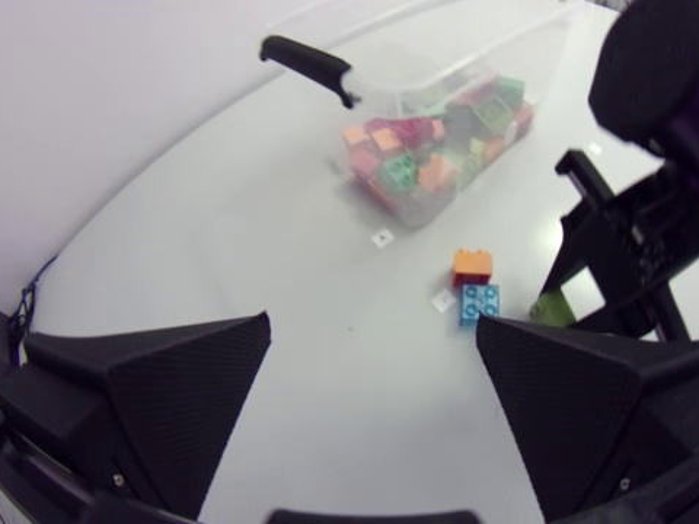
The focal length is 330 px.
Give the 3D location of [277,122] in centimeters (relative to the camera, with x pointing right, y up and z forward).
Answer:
(-10.6, 19.7, 43.6)

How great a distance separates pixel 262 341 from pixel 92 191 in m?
0.555

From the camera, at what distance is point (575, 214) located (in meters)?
0.180

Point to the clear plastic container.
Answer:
(415,204)

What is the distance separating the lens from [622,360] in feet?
0.123

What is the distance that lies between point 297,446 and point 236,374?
0.207 m

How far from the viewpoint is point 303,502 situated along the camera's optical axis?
223 mm

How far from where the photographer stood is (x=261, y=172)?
396mm

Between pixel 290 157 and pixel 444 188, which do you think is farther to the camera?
pixel 290 157

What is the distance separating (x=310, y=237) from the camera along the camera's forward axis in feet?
1.100

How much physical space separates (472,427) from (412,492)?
72mm

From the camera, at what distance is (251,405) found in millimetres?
271

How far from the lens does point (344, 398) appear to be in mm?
259

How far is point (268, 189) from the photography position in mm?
379

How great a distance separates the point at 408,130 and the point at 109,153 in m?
0.498

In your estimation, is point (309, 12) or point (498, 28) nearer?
point (309, 12)

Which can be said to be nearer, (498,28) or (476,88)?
(476,88)

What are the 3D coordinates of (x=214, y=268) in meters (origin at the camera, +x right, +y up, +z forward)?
(-0.149, -0.009, 0.345)
